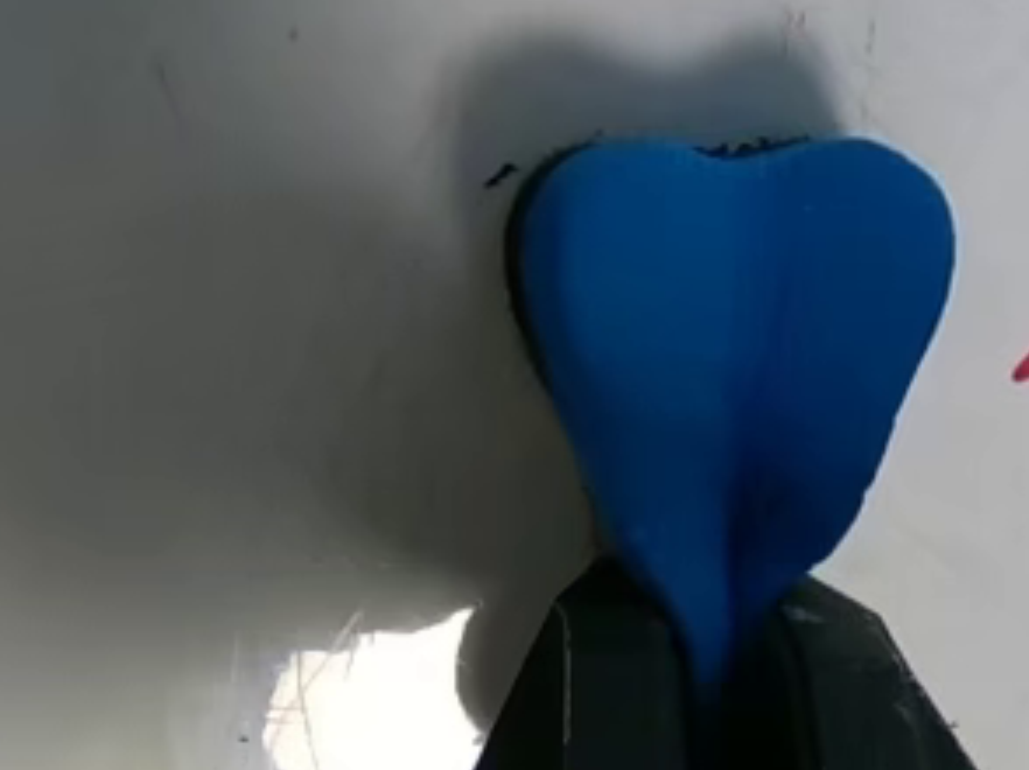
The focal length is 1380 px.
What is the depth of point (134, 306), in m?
0.11
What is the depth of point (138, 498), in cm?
11.4
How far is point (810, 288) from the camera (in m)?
0.11
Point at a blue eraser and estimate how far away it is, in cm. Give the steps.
Pixel: (733, 341)
Endpoints: (730, 153), (738, 643)
Size in the image = sqrt((738 - 730)^2 + (643 - 153)^2) = 490 px
Actual size: about 3.9 cm
Distance = focal length * actual size / size in the image = 1380 * 3.9 / 490 = 11.0 cm
